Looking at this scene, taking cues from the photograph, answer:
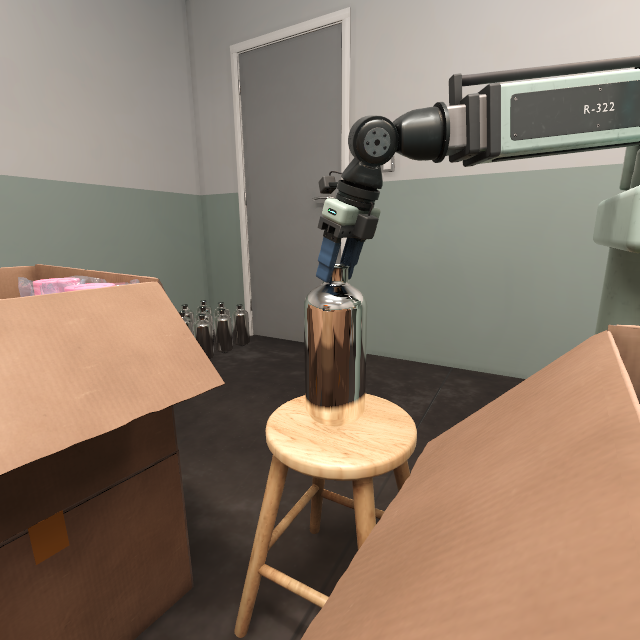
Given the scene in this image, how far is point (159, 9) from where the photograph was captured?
2482mm

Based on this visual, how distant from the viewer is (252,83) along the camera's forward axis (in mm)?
2522

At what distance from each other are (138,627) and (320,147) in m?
2.40

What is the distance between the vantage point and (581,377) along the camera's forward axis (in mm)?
272

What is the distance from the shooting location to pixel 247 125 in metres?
2.61

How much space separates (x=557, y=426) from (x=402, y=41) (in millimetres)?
2408

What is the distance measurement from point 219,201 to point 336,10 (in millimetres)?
1434

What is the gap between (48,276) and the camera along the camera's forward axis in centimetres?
101.9

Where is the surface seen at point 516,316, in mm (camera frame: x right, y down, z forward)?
(1074, -19, 2026)

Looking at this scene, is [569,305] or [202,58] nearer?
[569,305]

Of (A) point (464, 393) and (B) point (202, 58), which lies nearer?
(A) point (464, 393)

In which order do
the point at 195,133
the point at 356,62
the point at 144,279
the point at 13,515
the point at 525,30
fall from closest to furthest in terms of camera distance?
the point at 13,515 < the point at 144,279 < the point at 525,30 < the point at 356,62 < the point at 195,133

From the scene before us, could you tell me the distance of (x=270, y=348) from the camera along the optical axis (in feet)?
8.70

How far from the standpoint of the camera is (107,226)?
2.33 meters

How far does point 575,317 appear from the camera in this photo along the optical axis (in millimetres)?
1894

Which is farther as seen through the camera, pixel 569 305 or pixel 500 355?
pixel 500 355

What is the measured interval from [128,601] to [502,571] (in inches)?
34.39

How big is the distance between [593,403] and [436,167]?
2.11 m

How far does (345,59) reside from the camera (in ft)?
7.13

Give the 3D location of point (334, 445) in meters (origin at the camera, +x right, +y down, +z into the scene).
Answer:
(0.025, 0.220, 0.648)

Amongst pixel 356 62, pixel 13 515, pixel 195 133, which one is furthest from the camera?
pixel 195 133

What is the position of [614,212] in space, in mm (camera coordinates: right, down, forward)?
(466, -170, 586)

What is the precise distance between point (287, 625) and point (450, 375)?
160.8 centimetres
